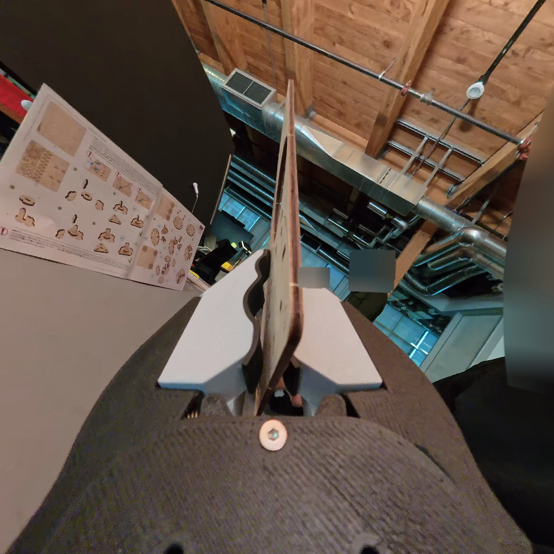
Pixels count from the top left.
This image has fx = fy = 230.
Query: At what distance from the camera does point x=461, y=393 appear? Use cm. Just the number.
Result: 33.0
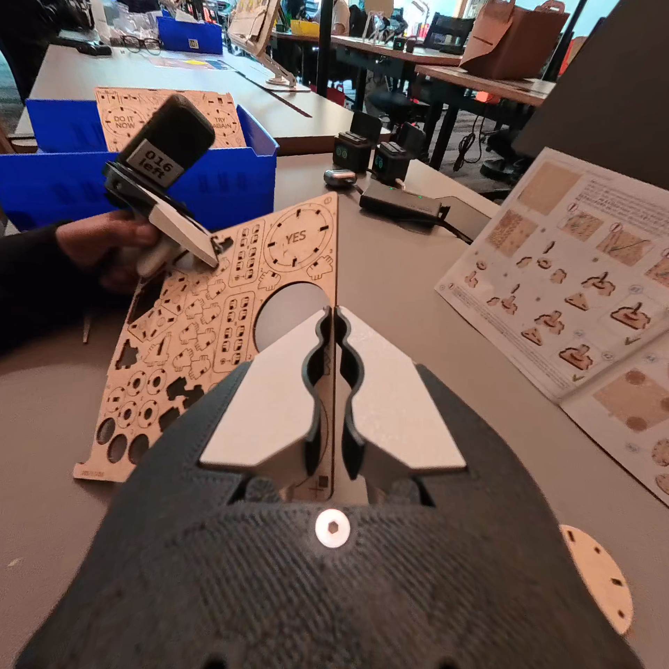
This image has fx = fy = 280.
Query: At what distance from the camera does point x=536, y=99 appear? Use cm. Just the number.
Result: 129.9
